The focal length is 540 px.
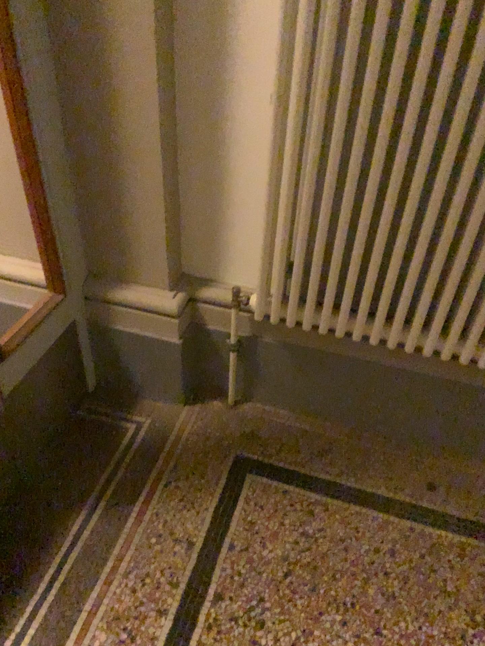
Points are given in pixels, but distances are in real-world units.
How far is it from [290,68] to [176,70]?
32 centimetres

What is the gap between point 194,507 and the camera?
59.9 inches

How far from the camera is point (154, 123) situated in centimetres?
131

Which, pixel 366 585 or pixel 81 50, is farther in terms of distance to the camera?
pixel 366 585

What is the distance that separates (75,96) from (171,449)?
1.04 metres

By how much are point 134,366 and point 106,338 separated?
0.12 metres

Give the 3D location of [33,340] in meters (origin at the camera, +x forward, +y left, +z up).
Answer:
(1.43, 0.56, -0.07)

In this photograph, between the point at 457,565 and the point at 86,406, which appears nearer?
the point at 457,565

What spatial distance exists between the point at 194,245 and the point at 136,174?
281 mm

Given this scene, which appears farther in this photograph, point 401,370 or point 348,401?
point 348,401

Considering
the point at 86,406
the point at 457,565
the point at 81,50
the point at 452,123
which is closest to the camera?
the point at 452,123

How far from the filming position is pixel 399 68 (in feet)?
3.42

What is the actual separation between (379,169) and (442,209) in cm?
18

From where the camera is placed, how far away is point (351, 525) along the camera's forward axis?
150 centimetres

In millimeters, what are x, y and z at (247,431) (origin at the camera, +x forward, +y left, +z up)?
(1749, -20, -377)

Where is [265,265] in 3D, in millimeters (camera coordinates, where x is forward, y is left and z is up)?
(1409, -62, 134)

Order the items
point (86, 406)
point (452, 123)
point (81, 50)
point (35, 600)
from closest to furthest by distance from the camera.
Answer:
1. point (452, 123)
2. point (81, 50)
3. point (35, 600)
4. point (86, 406)

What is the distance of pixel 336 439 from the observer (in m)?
1.74

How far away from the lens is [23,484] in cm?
147

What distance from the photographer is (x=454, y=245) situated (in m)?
1.26

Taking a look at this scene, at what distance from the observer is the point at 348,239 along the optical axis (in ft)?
4.47

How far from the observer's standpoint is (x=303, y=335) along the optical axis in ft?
5.10

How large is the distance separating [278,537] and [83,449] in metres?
0.65
